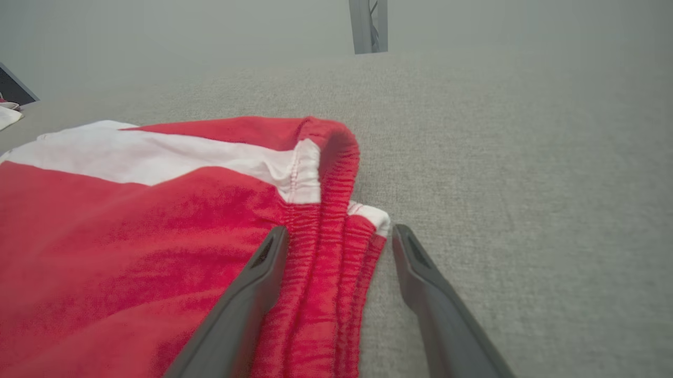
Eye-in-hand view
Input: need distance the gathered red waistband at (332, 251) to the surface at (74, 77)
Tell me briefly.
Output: Looks like 0.985 metres.
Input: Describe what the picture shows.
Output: Two dark gripper fingers are positioned around the gathered edge of a red and white garment lying on a grey surface.
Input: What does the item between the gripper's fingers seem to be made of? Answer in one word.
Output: Fabric
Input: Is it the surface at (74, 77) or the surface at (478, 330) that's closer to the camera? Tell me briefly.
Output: The surface at (478, 330) is in front.
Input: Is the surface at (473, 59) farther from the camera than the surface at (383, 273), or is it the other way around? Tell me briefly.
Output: That would be the surface at (473, 59).
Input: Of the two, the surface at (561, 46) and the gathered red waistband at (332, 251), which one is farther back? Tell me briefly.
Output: The surface at (561, 46) is the farther one.
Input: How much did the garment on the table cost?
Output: The photo doesn't show a price, so I can't tell what it cost.
